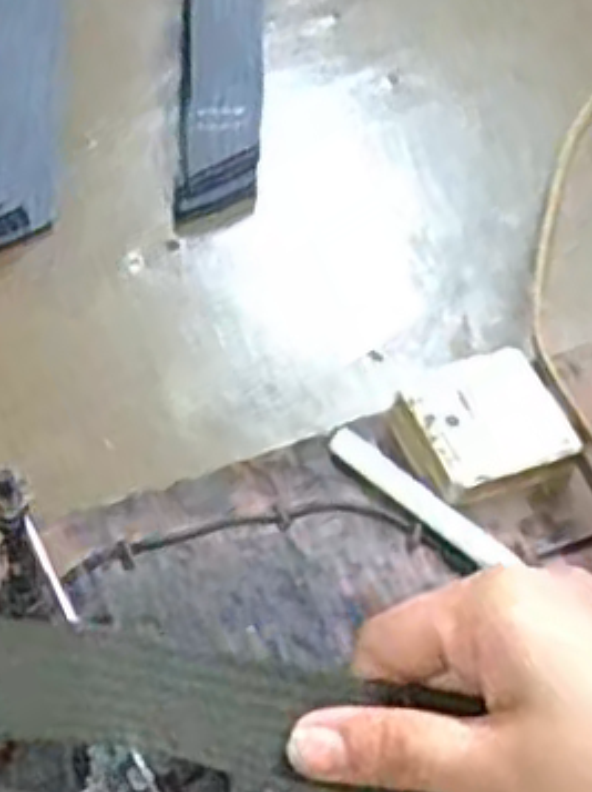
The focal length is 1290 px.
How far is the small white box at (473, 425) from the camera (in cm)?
43.5
